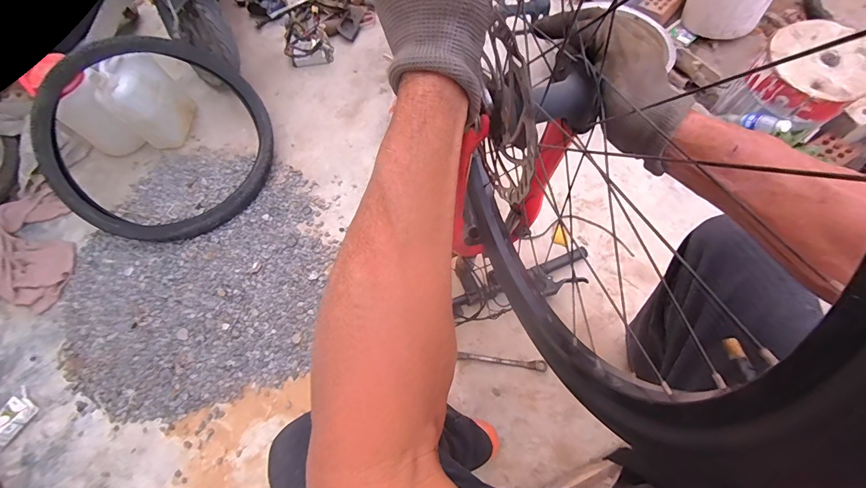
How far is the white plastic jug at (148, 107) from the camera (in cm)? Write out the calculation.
Endpoints: (100, 62), (183, 145)
True size ≈ 36.2 cm
Apparent size = √((183 − 100)² + (145 − 62)²) = 117 px
Focal length ≈ 370 px
Distance from the camera = focal length × true size ÷ apparent size = 370 × 36.2 ÷ 117 = 114.5 cm
